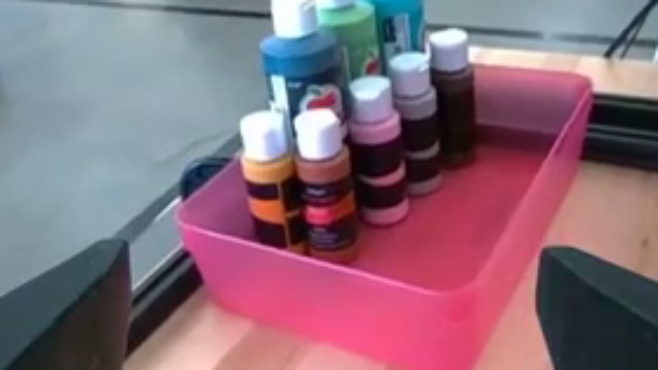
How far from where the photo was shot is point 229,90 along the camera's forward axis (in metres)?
2.767

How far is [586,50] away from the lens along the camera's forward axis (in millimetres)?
2695

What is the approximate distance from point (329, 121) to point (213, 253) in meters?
0.103

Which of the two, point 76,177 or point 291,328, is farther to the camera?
point 76,177

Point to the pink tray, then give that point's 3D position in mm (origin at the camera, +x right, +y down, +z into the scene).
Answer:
[451,265], at (75, 49, 485)

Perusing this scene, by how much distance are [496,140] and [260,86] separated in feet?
7.358

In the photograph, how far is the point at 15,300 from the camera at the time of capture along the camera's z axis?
8.3cm

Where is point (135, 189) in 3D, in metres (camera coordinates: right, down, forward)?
(-0.584, 0.014, 2.264)

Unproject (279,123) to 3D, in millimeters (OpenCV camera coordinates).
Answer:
(-31, -38, 463)

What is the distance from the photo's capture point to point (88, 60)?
319.5cm

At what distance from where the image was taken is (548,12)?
299.6cm

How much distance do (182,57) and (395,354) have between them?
282.0 centimetres

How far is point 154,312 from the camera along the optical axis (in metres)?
0.466

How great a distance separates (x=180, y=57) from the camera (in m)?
3.093

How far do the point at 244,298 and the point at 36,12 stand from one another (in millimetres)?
3801

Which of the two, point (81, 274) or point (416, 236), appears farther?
point (416, 236)

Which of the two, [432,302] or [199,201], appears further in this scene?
[199,201]

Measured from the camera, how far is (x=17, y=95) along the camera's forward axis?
2.970 meters
